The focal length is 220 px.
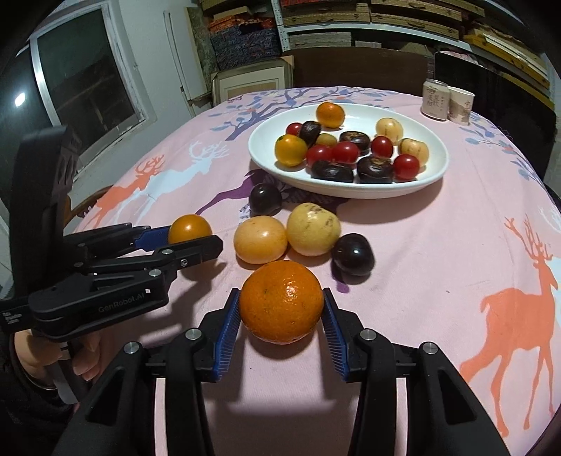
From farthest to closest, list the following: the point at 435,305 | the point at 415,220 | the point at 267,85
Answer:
the point at 267,85
the point at 415,220
the point at 435,305

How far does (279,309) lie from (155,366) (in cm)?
6.2

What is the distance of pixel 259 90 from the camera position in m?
1.205

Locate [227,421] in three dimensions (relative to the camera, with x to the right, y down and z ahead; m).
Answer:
(-0.036, 0.117, 0.098)

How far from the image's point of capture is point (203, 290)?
0.168m

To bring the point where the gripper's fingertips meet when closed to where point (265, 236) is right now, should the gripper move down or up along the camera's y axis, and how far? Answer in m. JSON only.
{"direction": "up", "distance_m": 0.039}

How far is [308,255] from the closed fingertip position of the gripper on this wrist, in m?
0.046

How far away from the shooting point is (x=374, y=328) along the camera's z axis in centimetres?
12.6

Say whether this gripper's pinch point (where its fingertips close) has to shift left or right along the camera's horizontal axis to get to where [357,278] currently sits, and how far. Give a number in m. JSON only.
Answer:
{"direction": "right", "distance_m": 0.055}

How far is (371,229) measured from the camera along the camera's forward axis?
18.0 cm

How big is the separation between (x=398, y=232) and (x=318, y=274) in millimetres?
83

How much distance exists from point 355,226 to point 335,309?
0.348 ft

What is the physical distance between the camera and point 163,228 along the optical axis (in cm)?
16.7

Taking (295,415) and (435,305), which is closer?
(295,415)

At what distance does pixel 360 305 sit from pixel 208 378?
4.39 inches

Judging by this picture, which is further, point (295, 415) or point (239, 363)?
point (239, 363)

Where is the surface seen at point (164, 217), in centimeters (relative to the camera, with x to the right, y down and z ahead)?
(-14.6, -2.7, 23.9)

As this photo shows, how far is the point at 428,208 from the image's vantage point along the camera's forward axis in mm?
181

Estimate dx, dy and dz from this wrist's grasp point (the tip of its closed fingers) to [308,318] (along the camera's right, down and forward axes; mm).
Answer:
(12, 3, -27)

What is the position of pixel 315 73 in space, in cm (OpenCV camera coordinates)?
(20.6, -102.5, 104.1)

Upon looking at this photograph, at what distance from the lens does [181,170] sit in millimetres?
311

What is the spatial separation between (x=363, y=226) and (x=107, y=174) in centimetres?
136.1

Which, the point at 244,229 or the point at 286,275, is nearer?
the point at 286,275

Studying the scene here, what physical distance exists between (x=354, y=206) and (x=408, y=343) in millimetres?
133

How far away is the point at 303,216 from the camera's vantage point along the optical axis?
0.154 metres

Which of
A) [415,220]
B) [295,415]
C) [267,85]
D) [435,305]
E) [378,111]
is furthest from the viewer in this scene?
[267,85]

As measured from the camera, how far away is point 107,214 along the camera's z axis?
0.894ft
